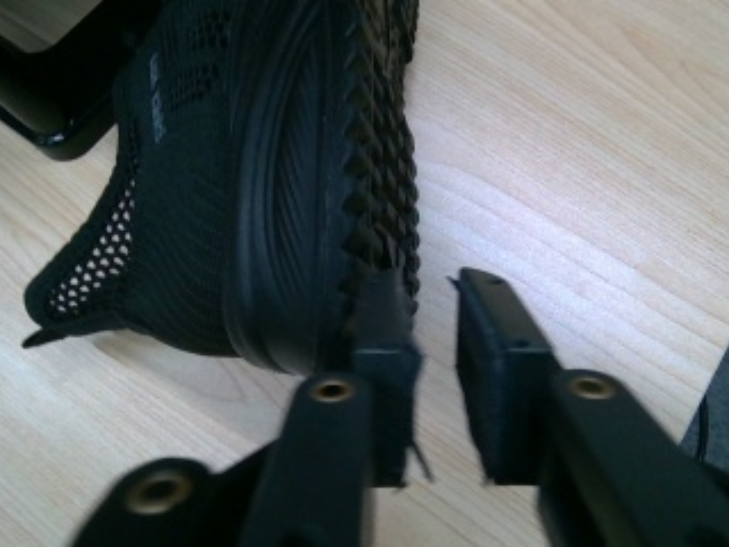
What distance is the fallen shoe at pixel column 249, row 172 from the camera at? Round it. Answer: 13 centimetres.
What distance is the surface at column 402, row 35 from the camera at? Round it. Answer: 20 centimetres.
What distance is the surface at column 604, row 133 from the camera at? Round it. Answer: 21 centimetres.
